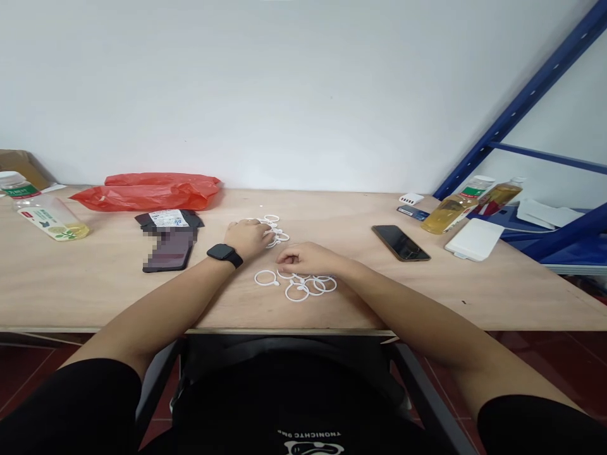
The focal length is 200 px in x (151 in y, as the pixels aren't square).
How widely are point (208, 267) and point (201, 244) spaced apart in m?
0.166

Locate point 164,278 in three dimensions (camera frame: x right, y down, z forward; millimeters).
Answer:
(-278, 133, 355)

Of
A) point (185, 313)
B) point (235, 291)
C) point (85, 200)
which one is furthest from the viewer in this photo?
point (85, 200)

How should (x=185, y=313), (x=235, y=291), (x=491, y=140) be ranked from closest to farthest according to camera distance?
(x=185, y=313) → (x=235, y=291) → (x=491, y=140)

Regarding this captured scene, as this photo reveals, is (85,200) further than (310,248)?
Yes

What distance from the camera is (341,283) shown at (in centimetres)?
39.3

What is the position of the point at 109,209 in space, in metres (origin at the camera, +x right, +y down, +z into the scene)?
(-0.574, -0.072, 0.503)

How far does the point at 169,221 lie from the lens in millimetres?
488

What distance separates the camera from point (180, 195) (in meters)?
0.524

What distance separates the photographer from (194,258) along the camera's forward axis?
40.8 centimetres

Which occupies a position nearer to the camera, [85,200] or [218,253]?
[218,253]

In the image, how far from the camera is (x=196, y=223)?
50.5 cm

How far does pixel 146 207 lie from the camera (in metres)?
0.498

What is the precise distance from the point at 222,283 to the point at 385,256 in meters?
0.379

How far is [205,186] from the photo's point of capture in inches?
22.60

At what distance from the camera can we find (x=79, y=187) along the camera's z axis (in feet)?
1.976

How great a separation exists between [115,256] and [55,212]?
0.595ft

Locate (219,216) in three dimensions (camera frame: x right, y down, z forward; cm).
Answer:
(-25.1, -4.4, 55.0)

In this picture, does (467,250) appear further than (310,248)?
Yes

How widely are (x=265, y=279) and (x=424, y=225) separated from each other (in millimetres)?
524

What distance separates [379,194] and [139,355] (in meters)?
0.842

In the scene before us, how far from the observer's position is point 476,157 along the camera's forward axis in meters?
0.723

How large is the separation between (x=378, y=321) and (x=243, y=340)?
0.916 feet
